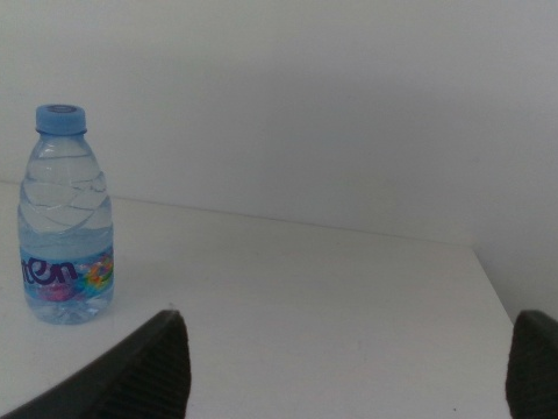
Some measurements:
How far away from the viewer does the blue cap at (59, 118) sit in cm? Just the number.
Answer:
36.6
sideways and vertical correction to aim the gripper at the blue cap at (59, 118) in cm? Just the number. Positive means right and down.
Answer:
-18.8, -0.7
Under 20 centimetres from my fingertips to the bottle at (64, 220)? Write 1 for yes and 0 for no.
Answer:
0
